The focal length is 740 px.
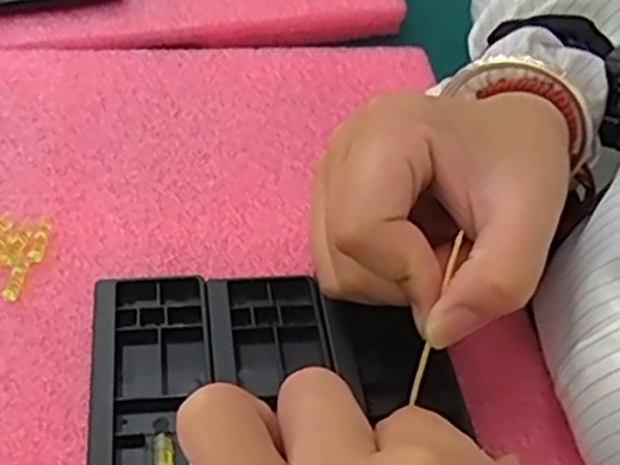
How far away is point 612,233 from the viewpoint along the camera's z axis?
0.251 meters

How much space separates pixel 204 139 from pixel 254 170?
0.106 feet

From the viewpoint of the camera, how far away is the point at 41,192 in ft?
1.061

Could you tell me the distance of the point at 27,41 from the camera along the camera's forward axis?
0.411m

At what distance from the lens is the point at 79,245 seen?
30.3 centimetres

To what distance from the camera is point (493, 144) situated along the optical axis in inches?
10.40

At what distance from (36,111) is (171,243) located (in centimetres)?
11.5

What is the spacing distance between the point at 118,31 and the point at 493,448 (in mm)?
307

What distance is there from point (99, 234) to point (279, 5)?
0.692 feet

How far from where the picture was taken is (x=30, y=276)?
0.935ft

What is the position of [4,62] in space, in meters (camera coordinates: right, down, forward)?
(-0.162, -0.089, 0.389)

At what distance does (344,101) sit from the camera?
0.394 metres

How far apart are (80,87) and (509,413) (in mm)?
261

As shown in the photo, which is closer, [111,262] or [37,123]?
[111,262]

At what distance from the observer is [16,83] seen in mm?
377

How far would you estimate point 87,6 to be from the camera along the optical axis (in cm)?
43.4

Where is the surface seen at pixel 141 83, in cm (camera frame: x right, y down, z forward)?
(-8.9, -7.6, 38.8)

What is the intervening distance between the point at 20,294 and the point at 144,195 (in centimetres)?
7.5

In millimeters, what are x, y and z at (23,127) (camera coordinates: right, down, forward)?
(-140, -50, 354)
